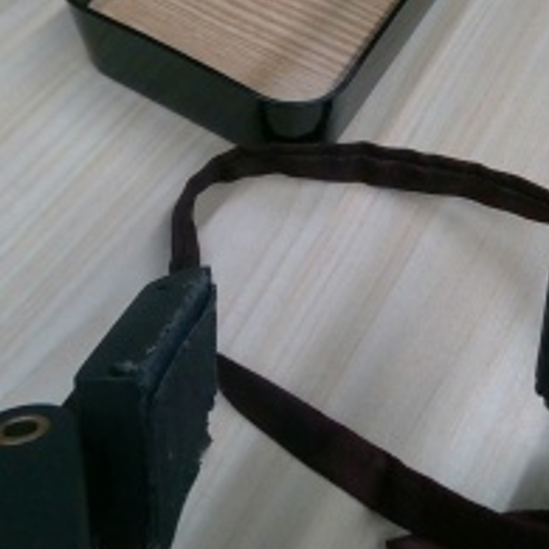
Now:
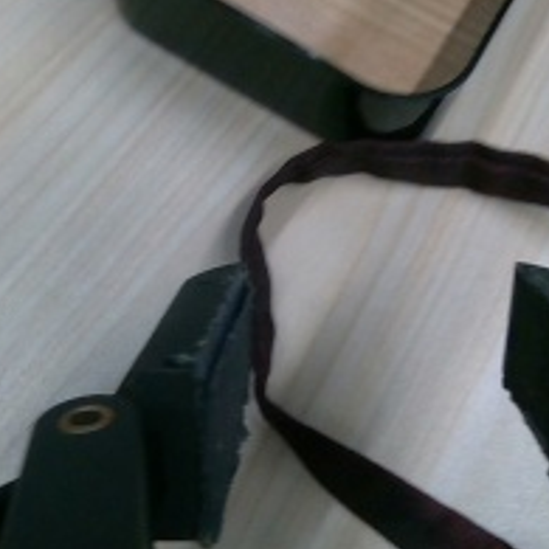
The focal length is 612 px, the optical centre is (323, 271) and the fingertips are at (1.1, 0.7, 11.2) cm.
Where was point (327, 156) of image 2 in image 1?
[243, 156]
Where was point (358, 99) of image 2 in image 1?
[266, 112]
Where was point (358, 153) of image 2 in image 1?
[268, 153]
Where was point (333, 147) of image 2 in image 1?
[247, 149]
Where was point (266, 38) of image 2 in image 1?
[197, 71]
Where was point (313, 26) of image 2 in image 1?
[239, 62]
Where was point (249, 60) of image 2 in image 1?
[188, 91]
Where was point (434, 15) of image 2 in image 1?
[336, 50]
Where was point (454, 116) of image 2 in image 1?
[355, 127]
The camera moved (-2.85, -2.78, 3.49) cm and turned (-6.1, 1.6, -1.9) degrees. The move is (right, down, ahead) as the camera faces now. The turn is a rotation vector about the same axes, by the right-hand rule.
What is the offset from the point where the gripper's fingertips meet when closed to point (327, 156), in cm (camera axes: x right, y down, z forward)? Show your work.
In image 1: (243, 156)
Lens distortion: small
With the camera's turn undone = (243, 156) rotated by (6.1, -1.6, 1.9) degrees = (228, 83)
Disparity in x = 228 - 327 = -99 px
Pixels from centre = 228 - 323 = -95 px
Depth = (focal length * move right - pixels from centre * move ahead) / disparity = (612 * (-2.85) - (-95) * 3.49) / (-99) = (-1744.2 - (-331.55)) / (-99) = -1412.65 / (-99) = 14.3 cm
Right of the camera = (x - centre x) * depth / focal length = (327 - 323) * 14.3 / 612 = 0.1 cm
Down from the camera = (y - centre y) * depth / focal length = (156 - 271) * 14.3 / 612 = -2.7 cm
Offset = (right, down, depth) - fingertips = (0.1, -2.7, 14.3) - (1.1, 0.7, 11.2) = (-1.0, -3.4, 3.1) cm
Would the fingertips close on that exact spot? no
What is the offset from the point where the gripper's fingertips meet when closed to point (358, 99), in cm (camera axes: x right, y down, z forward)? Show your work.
In image 1: (266, 112)
Lens distortion: small
With the camera's turn undone = (266, 112) rotated by (6.1, -1.6, 1.9) degrees = (253, 37)
Disparity in x = 253 - 358 = -105 px
Pixels from centre = 253 - 323 = -70 px
Depth = (focal length * move right - pixels from centre * move ahead) / disparity = (612 * (-2.85) - (-70) * 3.49) / (-105) = (-1744.2 - (-244.3)) / (-105) = -1499.9 / (-105) = 14.3 cm
Right of the camera = (x - centre x) * depth / focal length = (358 - 323) * 14.3 / 612 = 0.8 cm
Down from the camera = (y - centre y) * depth / focal length = (99 - 271) * 14.3 / 612 = -4.0 cm
Offset = (right, down, depth) - fingertips = (0.8, -4.0, 14.3) - (1.1, 0.7, 11.2) = (-0.3, -4.7, 3.1) cm
Would the fingertips close on that exact spot? no
